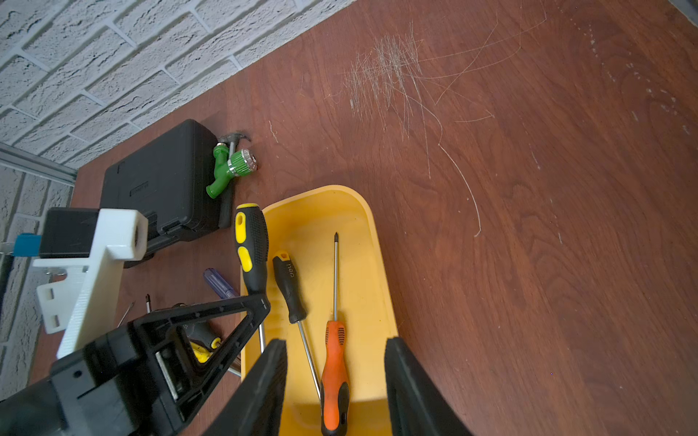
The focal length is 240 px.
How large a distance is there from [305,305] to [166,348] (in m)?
0.175

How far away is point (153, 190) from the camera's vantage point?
1.329 feet

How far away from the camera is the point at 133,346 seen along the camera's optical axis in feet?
0.467

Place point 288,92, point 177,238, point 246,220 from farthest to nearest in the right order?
1. point 288,92
2. point 177,238
3. point 246,220

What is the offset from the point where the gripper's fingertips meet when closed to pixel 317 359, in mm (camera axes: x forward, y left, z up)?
(192, 23, -109)

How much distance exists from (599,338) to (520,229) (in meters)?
0.104

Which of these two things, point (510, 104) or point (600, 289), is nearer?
point (600, 289)

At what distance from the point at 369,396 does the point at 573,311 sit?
210 millimetres

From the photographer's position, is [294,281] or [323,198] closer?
[323,198]

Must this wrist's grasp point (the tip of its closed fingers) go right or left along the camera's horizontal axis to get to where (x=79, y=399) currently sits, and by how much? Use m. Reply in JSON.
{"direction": "left", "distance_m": 0.132}

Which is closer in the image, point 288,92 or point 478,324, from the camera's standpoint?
point 478,324

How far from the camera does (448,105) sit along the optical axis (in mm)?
328

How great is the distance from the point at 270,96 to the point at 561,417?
0.550 meters

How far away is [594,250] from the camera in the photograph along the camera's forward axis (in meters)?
0.232

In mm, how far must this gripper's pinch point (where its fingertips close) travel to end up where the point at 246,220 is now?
139

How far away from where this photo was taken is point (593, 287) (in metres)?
0.225

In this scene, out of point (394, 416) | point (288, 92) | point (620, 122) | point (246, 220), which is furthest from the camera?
point (288, 92)

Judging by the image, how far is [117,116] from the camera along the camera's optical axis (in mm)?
603

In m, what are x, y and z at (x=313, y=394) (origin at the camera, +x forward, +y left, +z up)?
(0.278, 0.026, -0.191)

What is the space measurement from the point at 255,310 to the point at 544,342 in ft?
0.863

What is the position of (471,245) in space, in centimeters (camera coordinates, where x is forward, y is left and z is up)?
(27.0, -14.9, -3.2)

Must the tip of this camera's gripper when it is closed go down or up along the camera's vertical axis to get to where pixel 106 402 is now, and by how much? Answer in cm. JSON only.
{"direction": "down", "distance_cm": 4.2}

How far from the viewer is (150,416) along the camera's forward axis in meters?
0.142

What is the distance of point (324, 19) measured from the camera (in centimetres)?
47.3

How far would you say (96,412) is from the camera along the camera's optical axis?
12.6 centimetres

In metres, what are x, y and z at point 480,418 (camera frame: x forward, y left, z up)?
(0.227, -0.133, -0.177)

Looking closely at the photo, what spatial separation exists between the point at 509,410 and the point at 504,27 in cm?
42.3
